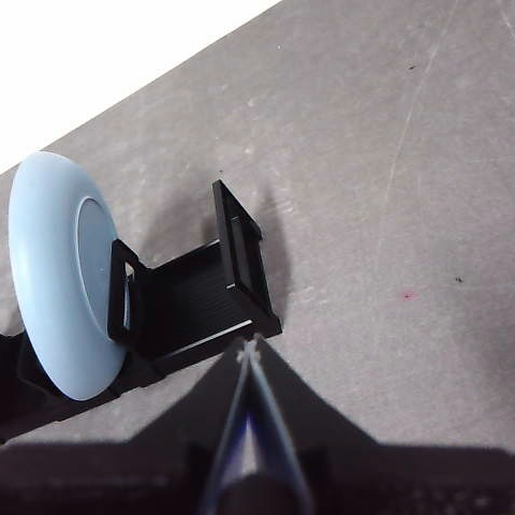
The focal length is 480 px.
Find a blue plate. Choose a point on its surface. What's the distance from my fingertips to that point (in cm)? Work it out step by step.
Where the fingertips would meet: pixel (249, 349), depth: about 13.4 cm
Blue plate: pixel (61, 227), depth: about 32.2 cm
Forward = object depth - fingertip depth = 32.2 - 13.4 = 18.8 cm
Right of the fingertips: about -12.5 cm
Down from the fingertips: about -4.5 cm
Distance = sqrt(forward^2 + right^2 + down^2) = sqrt(18.8^2 + (-12.5)^2 + (-4.5)^2) = 23.0 cm
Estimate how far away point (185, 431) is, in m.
0.08
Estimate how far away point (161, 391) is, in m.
0.42
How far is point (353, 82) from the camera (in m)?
0.52
